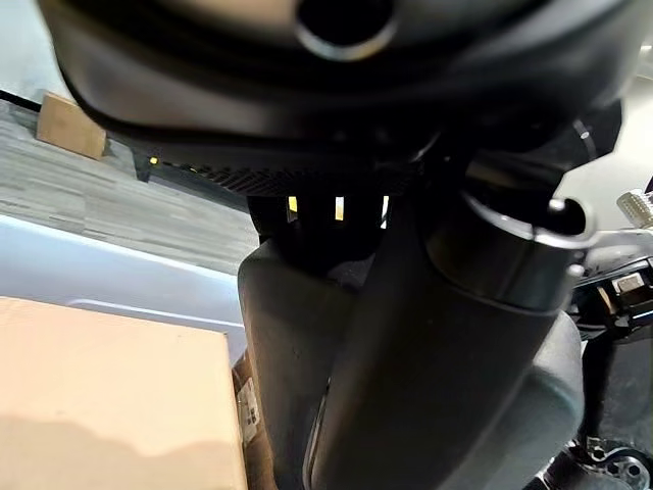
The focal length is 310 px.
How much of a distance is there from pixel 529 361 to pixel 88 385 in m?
0.392

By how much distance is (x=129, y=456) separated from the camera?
0.919ft

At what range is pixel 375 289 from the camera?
0.221 ft

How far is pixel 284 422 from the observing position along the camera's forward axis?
10.7 centimetres

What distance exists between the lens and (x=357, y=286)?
0.080m

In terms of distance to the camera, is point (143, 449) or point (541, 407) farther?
point (143, 449)

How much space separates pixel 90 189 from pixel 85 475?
4.036 ft

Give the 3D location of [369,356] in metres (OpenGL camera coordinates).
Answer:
(0.007, -0.022, -0.070)

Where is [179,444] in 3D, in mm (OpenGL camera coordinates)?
(-163, -189, -313)

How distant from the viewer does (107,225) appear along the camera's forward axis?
3.458ft

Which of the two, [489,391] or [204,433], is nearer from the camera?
[489,391]

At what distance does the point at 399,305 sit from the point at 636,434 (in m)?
0.226

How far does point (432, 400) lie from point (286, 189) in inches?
2.28

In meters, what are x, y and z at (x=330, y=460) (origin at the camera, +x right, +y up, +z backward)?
(-0.003, -0.056, -0.085)

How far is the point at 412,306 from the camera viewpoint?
6.1cm

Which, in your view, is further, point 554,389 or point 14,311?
point 14,311

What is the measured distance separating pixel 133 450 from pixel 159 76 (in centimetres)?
35.5

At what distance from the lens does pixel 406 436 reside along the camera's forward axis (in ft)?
0.235

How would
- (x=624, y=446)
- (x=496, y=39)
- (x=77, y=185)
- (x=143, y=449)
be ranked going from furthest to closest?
(x=77, y=185)
(x=143, y=449)
(x=624, y=446)
(x=496, y=39)

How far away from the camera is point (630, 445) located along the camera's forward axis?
0.183 meters

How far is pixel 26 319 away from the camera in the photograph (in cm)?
32.1

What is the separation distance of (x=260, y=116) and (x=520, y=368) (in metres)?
0.070

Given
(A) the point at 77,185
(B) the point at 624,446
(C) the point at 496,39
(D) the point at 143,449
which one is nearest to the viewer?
(C) the point at 496,39
